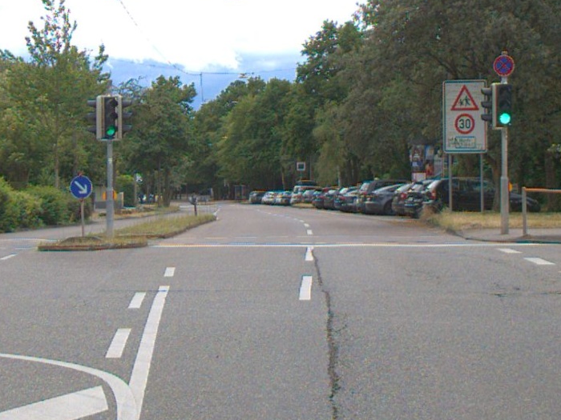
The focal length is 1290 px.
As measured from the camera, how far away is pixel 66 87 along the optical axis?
47023 millimetres

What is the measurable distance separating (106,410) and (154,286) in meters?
7.22

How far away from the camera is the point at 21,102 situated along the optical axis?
157ft

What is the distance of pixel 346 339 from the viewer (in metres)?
10.5

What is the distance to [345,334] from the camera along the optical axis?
10.7 meters

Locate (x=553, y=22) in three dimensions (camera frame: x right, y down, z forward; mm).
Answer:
(7316, -4852, 35365)

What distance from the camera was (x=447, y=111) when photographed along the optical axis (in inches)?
1495

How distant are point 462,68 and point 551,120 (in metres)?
4.89

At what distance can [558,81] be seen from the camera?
40.2 m

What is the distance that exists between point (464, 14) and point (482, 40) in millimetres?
873

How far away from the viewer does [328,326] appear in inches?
441

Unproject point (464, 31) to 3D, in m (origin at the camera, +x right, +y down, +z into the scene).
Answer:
(5.01, -4.66, 35.75)

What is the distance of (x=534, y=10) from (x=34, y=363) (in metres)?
29.9

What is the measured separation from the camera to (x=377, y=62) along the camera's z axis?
124ft

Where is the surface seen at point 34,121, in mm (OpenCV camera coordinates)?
(-11111, -3818, 57856)

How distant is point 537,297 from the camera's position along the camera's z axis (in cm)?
1365
